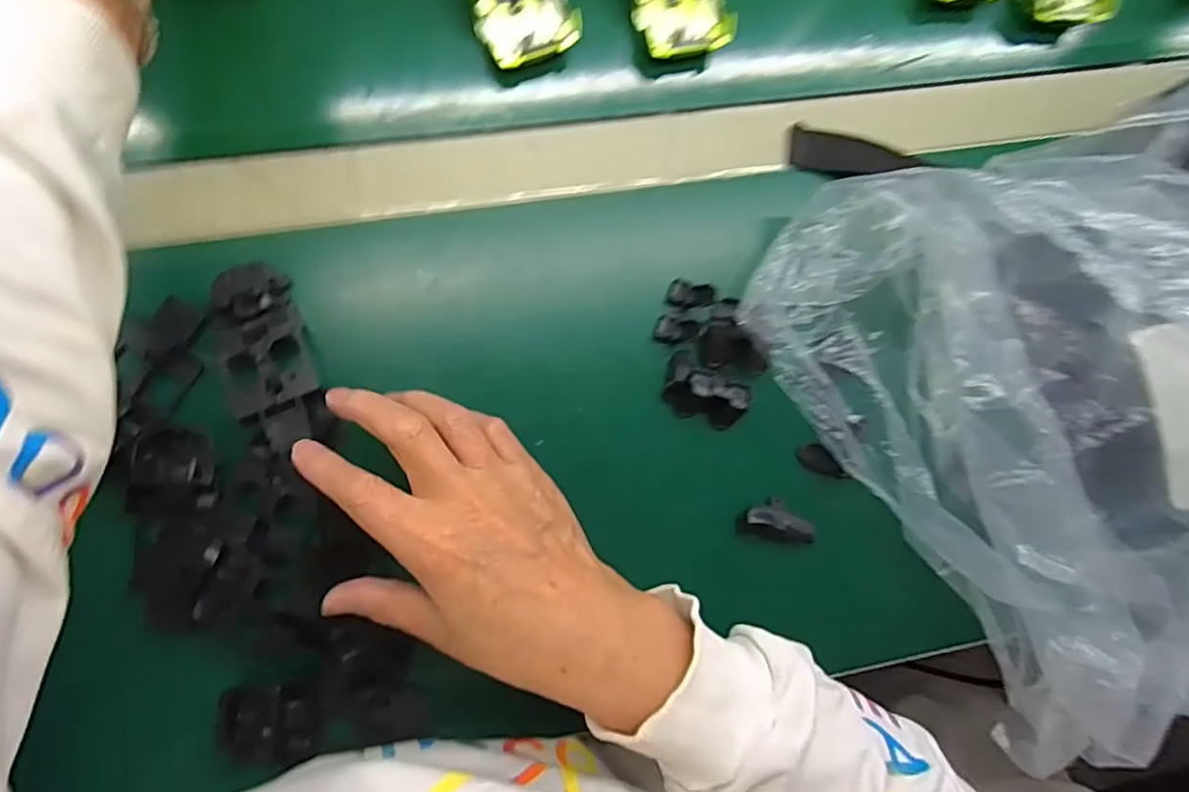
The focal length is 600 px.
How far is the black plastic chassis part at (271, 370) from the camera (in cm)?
30.9
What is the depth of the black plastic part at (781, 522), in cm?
34.7
